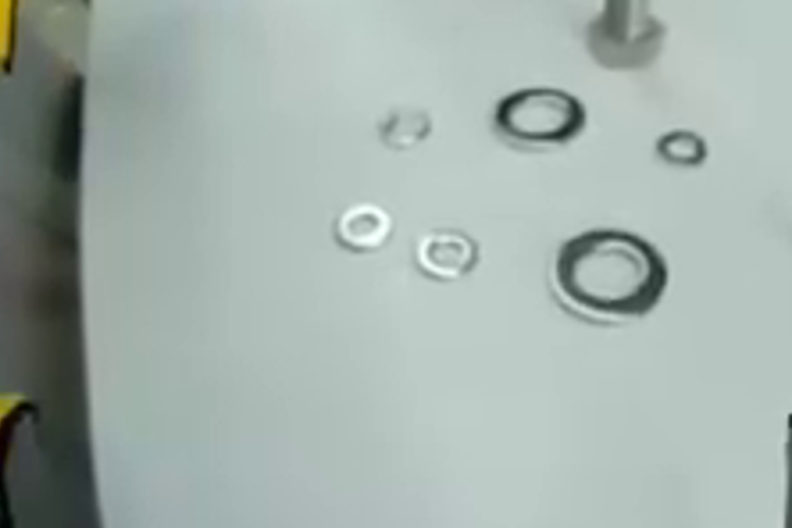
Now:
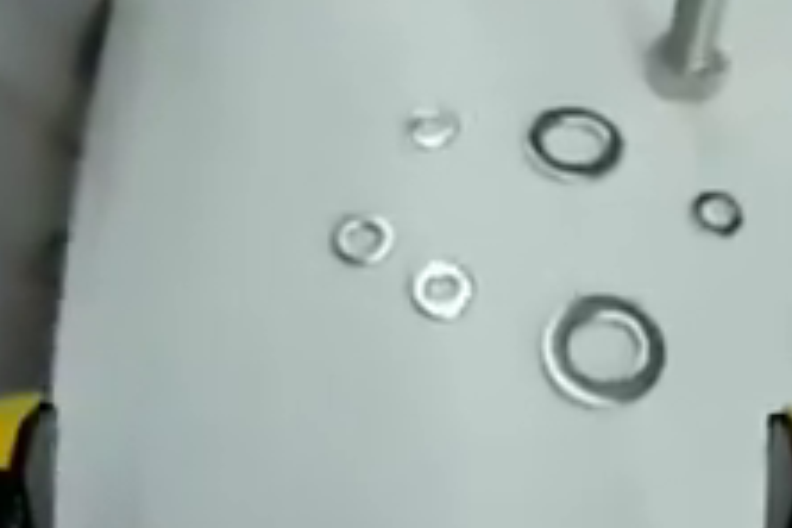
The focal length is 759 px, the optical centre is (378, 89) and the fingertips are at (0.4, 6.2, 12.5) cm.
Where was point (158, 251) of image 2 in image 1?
[167, 274]
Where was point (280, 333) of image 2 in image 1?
[299, 319]
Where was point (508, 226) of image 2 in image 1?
[493, 193]
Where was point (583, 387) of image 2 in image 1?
[593, 306]
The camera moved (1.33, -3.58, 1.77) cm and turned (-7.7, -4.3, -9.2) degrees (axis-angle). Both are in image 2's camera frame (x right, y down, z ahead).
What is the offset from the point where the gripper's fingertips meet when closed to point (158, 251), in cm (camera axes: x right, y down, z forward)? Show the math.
Same point in image 1: (167, 274)
Lens distortion: small
Corrected for the turn = (167, 274) rotated by (7.7, 4.3, 9.2) degrees = (213, 137)
Parallax in y = 137 - 251 = -114 px
Pixels from centre = 137 - 89 = 48 px
Depth = (focal length × move down - pixels from centre × move ahead) / parallax = (759 × (-3.58) - 48 × 1.77) / (-114) = (-2717.22 - 84.96) / (-114) = -2802.18 / (-114) = 24.6 cm
Right of the camera ≈ -7.5 cm
Down from the camera ≈ 5.5 cm
From the fingertips = (right, down, depth) - fingertips = (-7.5, 5.5, 24.6) - (0.4, 6.2, 12.5) = (-7.9, -0.7, 12.1) cm
Would the fingertips close on that exact spot? no
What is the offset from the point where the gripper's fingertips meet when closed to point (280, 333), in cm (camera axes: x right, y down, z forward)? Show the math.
Same point in image 1: (299, 319)
Lens distortion: small
Corrected for the turn = (299, 319) rotated by (7.7, 4.3, 9.2) degrees = (331, 200)
Parallax in y = 200 - 333 = -133 px
Pixels from centre = 200 - 89 = 111 px
Depth = (focal length × move down - pixels from centre × move ahead) / parallax = (759 × (-3.58) - 111 × 1.77) / (-133) = (-2717.22 - 196.47) / (-133) = -2913.69 / (-133) = 21.9 cm
Right of the camera ≈ -3.0 cm
Down from the camera ≈ 7.4 cm
From the fingertips = (right, down, depth) - fingertips = (-3.0, 7.4, 21.9) - (0.4, 6.2, 12.5) = (-3.4, 1.2, 9.4) cm
Would the fingertips close on that exact spot? no
